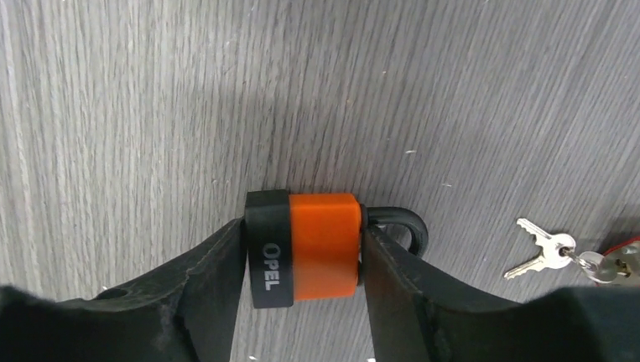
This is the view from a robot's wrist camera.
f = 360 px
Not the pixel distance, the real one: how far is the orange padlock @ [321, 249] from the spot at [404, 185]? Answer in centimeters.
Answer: 4.4 centimeters.
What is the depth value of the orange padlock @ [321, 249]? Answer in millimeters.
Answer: 134 millimeters.
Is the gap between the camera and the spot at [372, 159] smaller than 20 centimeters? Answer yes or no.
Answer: Yes.
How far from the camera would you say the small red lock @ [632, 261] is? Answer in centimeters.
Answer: 15.4 centimeters.
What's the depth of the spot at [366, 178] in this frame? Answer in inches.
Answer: 5.8 inches.
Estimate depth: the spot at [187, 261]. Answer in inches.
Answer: 3.8 inches.
